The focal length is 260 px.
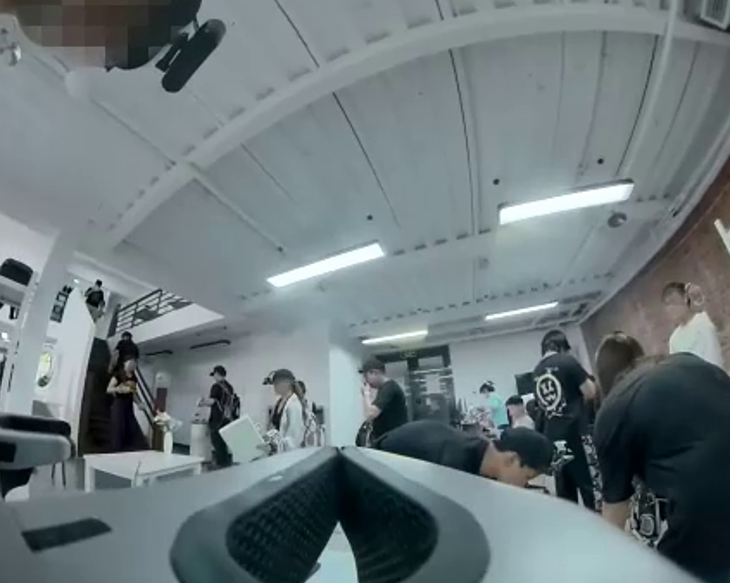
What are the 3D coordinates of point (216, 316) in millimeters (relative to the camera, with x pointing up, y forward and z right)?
(-380, 3899, -2459)

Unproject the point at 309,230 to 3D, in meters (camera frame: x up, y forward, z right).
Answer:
(0.620, 2.548, -0.545)

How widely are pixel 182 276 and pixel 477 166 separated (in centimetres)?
351.7

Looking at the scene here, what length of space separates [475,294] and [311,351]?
2.909 meters

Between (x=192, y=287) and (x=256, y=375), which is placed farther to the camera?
(x=256, y=375)

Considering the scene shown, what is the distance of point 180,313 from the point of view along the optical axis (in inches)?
166.21

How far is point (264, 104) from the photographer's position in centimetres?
133.6

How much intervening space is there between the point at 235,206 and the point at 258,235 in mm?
458

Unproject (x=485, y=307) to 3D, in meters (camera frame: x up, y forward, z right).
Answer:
(-0.258, 4.355, 2.111)

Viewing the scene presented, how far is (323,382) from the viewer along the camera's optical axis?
4019 mm

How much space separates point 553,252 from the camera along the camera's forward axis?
310.2cm

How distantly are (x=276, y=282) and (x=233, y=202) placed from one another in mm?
886

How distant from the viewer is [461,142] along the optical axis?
5.904 ft

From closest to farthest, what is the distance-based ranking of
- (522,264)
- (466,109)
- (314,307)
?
(466,109) → (522,264) → (314,307)

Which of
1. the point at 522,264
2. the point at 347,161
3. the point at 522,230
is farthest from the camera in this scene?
the point at 522,264

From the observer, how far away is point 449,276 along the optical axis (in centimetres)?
358.2

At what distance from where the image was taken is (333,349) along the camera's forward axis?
4.398 meters

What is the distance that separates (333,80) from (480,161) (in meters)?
1.308

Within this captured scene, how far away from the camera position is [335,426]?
378.4cm

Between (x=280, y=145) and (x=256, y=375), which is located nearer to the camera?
(x=280, y=145)

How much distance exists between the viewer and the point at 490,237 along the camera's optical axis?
2.757 metres

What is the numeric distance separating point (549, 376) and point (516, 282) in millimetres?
2369
